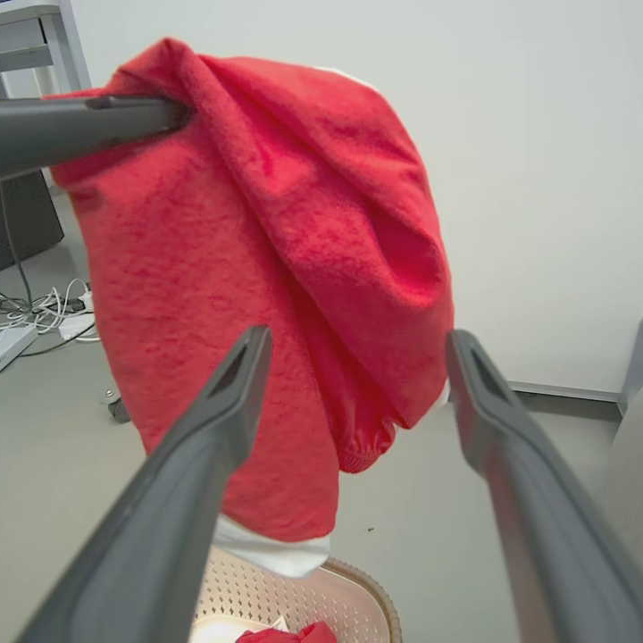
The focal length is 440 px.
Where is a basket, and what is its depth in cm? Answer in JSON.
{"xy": [247, 595], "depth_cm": 49.3}
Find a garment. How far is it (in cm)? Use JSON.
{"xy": [255, 215], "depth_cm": 14.3}
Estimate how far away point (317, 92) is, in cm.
12.4
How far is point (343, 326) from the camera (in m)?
0.147
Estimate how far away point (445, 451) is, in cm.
76.1
